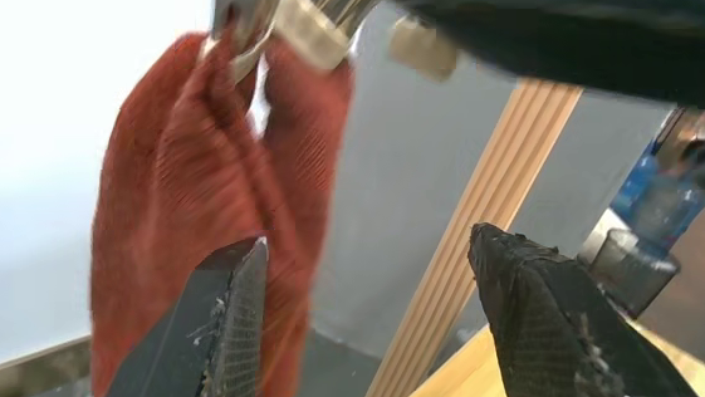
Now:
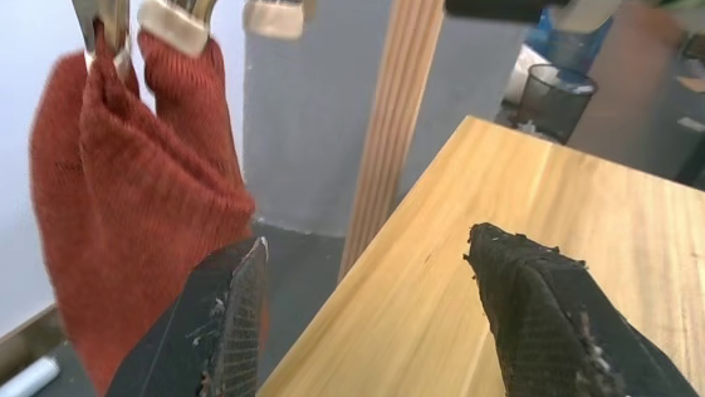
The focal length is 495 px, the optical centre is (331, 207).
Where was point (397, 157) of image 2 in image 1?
[458, 298]
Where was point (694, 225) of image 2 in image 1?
out of view
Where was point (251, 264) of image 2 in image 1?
on the gripper
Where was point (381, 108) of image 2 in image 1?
[452, 240]
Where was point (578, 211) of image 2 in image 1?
out of view
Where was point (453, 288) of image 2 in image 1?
out of view
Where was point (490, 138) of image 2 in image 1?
hidden
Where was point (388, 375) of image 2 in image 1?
out of view
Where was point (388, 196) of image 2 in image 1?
[437, 338]
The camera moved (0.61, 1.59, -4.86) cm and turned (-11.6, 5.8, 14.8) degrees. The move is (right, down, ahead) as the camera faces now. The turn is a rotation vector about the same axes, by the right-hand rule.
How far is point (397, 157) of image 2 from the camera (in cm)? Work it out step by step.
Match in image 1: (458, 298)
Lens distortion: small
Corrected for the turn = (458, 298) rotated by (11.6, -5.8, -14.8) degrees = (411, 169)
Disparity in x = 411 − 397 = 14 px
Pixels from centre = 411 − 331 = 80 px
Depth = (focal length × move right − pixels from centre × move ahead) / disparity = (495 × 0.61 − 80 × (-4.86)) / 14 = (301.95 − (-388.8)) / 14 = 690.75 / 14 = 49.3 cm
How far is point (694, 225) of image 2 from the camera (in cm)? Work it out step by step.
Match in image 1: out of view, so can't triangulate
Depth by eye ≈ 43.4 cm
